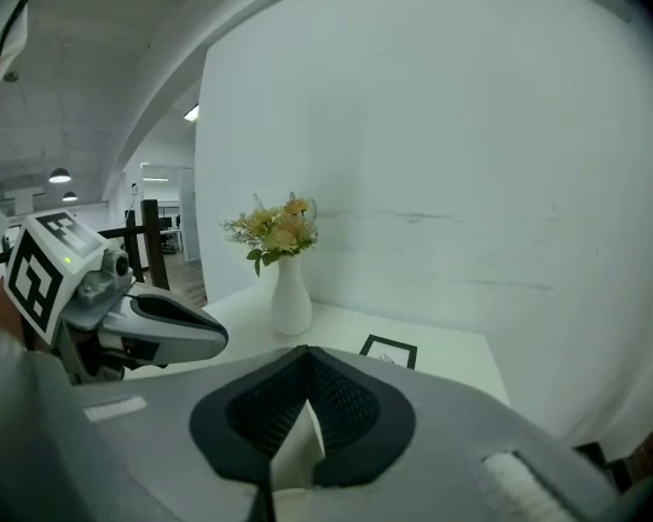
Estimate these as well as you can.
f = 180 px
- Please compute the straight-line distance between the spot at (145, 270) and the spot at (264, 332). [inches] Format: JSON
- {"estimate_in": 177.2}
- Going by depth from the camera, is the spot at (184, 207) the nearer one relative to the spot at (264, 332)? Format: JSON
- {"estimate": false}
- I'd like the distance from the camera to the spot at (166, 254). [inches] Format: JSON
- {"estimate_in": 175.9}
